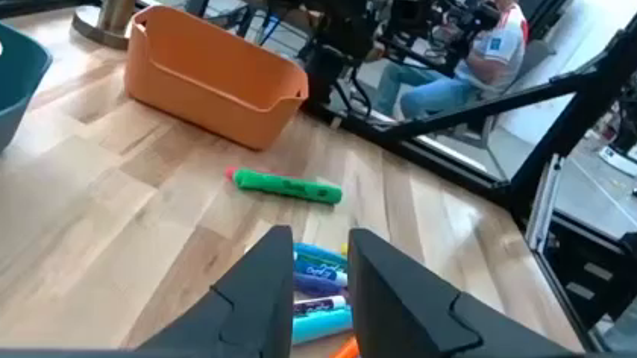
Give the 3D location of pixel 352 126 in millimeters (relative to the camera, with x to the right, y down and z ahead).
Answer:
(51, -82, 771)

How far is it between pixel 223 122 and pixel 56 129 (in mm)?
167

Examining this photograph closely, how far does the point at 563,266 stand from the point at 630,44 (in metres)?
0.357

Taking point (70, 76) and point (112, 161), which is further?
point (70, 76)

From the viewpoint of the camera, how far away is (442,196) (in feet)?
2.380

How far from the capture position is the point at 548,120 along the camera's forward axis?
2.612 ft

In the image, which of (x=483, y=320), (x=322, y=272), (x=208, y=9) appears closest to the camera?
(x=483, y=320)

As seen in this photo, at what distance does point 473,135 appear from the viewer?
0.858 meters

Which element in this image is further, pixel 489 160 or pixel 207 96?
pixel 489 160

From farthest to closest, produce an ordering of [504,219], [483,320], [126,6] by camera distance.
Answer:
[504,219] → [126,6] → [483,320]

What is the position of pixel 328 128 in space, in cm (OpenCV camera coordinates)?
(1.3, -7.7, 74.5)

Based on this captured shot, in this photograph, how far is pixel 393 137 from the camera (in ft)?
2.550

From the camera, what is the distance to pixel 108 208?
1.173 ft

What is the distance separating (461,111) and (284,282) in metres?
0.716

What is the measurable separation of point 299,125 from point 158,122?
0.236m

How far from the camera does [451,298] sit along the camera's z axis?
2.95 inches

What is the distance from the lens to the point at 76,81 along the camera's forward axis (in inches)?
19.58

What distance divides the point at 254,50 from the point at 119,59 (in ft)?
0.554

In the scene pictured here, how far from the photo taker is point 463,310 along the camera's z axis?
0.071 m

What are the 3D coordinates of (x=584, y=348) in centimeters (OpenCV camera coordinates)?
(27.7, 17.7, 53.5)

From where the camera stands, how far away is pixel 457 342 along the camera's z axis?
6.3cm

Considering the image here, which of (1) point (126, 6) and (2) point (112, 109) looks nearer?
(2) point (112, 109)

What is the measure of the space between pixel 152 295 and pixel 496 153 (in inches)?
27.71
